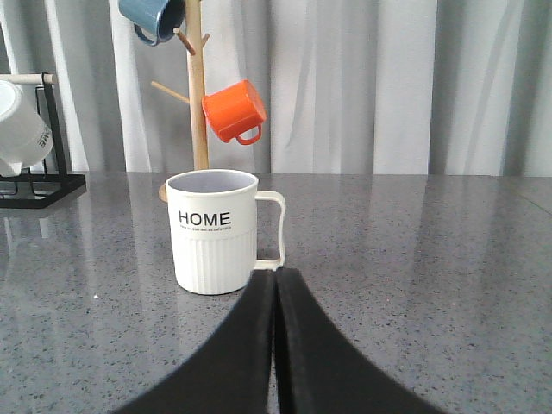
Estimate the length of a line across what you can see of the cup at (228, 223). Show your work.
Real size ≈ 11.8 cm
Endpoints: (223, 170), (235, 290)
Apparent size = √((235 - 223)² + (290 - 170)²) = 121 px
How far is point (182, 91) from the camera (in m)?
0.77
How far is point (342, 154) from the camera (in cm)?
75.9
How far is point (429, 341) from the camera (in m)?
0.32
